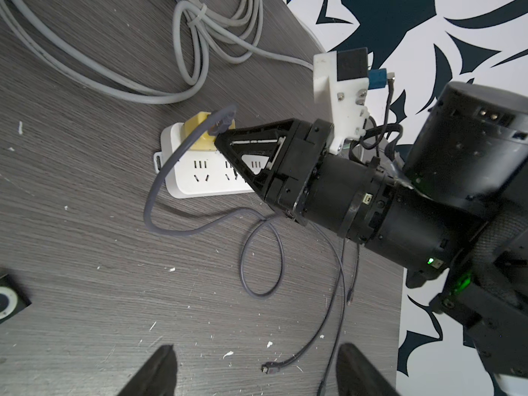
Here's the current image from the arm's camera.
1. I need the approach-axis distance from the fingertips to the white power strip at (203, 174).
8.2 inches.
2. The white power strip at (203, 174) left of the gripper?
Yep.
